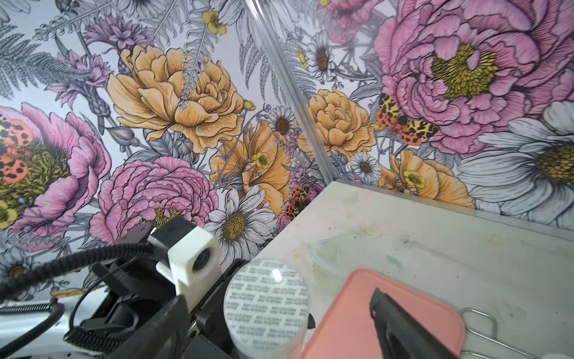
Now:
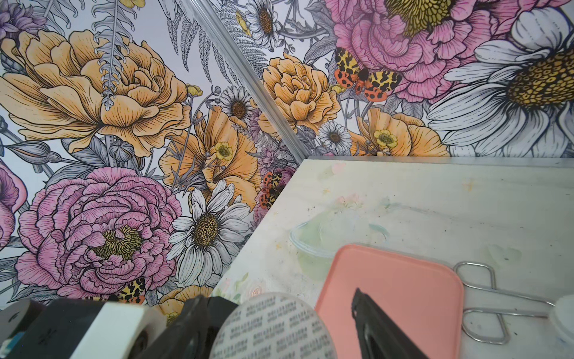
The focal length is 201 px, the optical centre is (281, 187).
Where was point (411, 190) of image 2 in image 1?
[431, 232]
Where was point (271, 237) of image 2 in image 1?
[290, 246]
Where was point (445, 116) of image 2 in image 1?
[474, 172]
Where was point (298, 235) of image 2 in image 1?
[317, 250]
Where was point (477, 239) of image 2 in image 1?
[487, 291]
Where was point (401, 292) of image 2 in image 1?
hidden
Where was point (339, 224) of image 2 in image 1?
[357, 248]
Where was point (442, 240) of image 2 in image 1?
[453, 284]
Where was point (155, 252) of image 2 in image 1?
hidden
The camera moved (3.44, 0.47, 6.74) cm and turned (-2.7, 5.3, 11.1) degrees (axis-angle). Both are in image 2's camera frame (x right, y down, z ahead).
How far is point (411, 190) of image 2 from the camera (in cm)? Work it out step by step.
In image 1: (431, 232)
Lens distortion: small
With the camera's turn undone = (431, 232) rotated by (2.7, -5.3, -11.1) degrees = (408, 194)
Shift in y = 194 − 190 = 4 px, too small to triangulate
Estimated depth ≈ 46.7 cm
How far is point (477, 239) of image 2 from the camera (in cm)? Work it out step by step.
In image 1: (487, 291)
Lens distortion: small, but non-square pixels can throw off triangulation
Estimated depth ≈ 34.1 cm
